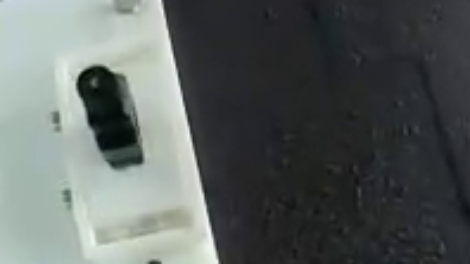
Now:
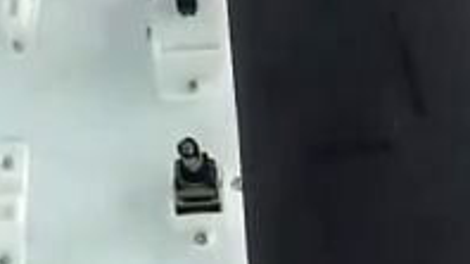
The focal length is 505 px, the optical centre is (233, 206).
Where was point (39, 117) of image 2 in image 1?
out of view
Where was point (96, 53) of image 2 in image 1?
out of view
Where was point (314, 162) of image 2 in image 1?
out of view
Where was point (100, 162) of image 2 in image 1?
out of view
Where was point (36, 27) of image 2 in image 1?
out of view
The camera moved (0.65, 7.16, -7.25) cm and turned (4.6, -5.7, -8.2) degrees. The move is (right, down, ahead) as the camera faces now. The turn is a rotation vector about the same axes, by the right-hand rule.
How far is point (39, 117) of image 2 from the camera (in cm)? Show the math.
In image 1: out of view, so can't triangulate
Estimated depth ≈ 19.8 cm
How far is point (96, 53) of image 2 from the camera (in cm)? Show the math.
In image 1: out of view, so can't triangulate
Estimated depth ≈ 20.5 cm
